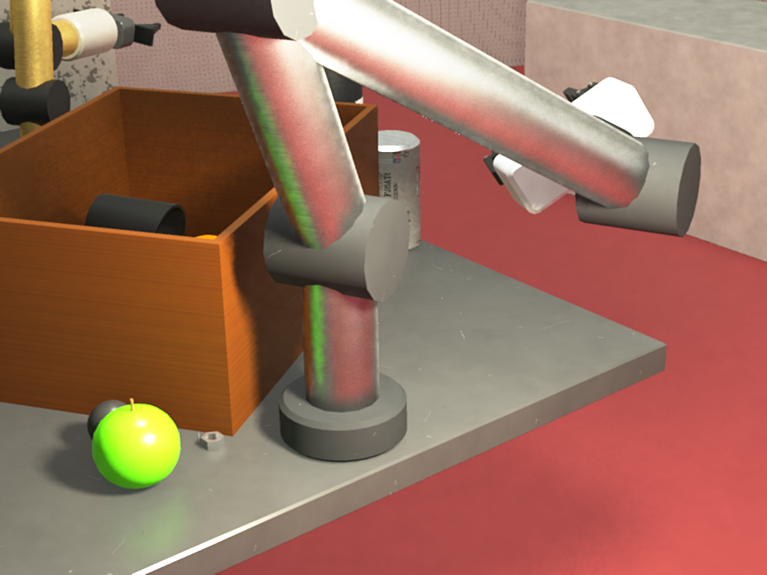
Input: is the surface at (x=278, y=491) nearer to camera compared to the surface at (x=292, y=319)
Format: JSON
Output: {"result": true}
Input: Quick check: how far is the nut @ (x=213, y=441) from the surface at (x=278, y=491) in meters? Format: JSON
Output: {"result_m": 0.08}
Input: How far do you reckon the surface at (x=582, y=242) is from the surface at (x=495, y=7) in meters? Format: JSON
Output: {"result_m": 1.70}
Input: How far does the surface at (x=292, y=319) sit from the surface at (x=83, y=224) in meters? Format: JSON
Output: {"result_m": 0.33}
